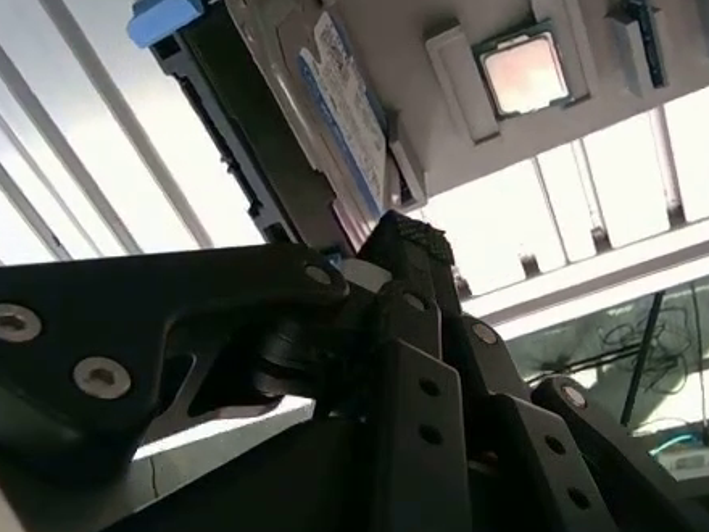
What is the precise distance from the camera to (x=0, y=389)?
0.066m

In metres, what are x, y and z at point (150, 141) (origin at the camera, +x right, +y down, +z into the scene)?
(-0.104, -0.063, 0.330)

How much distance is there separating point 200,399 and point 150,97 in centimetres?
25.0

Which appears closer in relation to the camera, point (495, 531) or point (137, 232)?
point (495, 531)

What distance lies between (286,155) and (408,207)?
0.130 meters

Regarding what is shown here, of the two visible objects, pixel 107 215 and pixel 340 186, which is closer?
pixel 340 186

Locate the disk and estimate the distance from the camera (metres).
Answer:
(290, 87), 0.166 metres

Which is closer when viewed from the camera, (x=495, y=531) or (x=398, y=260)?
(x=495, y=531)

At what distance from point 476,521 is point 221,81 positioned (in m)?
0.118

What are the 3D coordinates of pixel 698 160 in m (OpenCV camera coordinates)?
(0.174, -0.053, 0.320)

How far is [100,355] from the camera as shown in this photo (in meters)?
0.076

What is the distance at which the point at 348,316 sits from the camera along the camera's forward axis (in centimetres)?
11.4

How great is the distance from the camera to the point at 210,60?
0.504ft

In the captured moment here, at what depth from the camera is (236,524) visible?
2.60 inches

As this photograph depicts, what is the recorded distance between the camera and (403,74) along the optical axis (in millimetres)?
295

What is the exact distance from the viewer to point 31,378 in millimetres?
69

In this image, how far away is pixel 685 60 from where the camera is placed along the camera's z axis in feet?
0.940

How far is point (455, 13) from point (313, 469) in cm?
25.0
